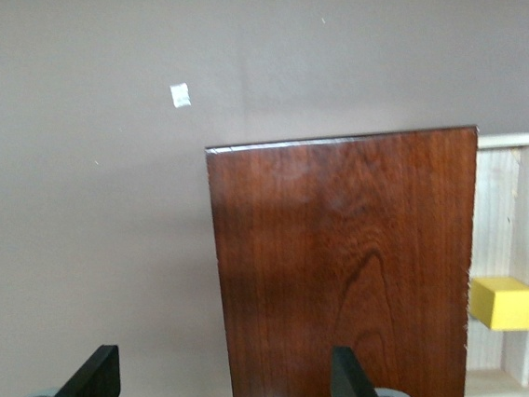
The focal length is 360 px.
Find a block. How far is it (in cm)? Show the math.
Location: (503, 303)
Opposite edges: (503, 276), (503, 331)
Size in the image = 331 - 276 = 55 px
True size: about 6.7 cm
Distance = focal length * true size / size in the image = 360 * 6.7 / 55 = 43.9 cm
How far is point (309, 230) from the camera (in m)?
0.355
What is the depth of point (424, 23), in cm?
50.1
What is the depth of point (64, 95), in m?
0.529
